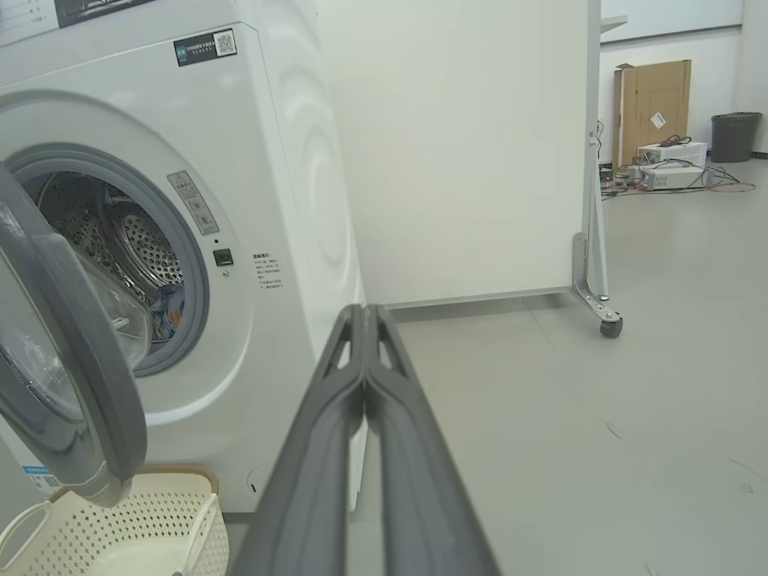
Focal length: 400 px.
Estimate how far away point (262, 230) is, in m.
0.466
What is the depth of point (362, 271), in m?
1.155
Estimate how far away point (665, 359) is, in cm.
88.7
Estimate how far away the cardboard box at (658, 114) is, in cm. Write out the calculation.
Actual span ≈ 51.9 cm
Endpoints: (613, 113), (688, 115)
Span in pixels = sqrt((688 - 613)^2 + (115 - 113)^2) = 75 px
Depth = focal length * actual span / span in pixels = 400 * 51.9 / 75 = 276.8 cm
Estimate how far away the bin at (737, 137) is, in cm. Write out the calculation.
Actual span ≈ 29.1 cm
Endpoints: (712, 135), (755, 139)
Span in pixels = sqrt((755 - 712)^2 + (139 - 135)^2) = 43 px
Depth = focal length * actual span / span in pixels = 400 * 29.1 / 43 = 270.7 cm
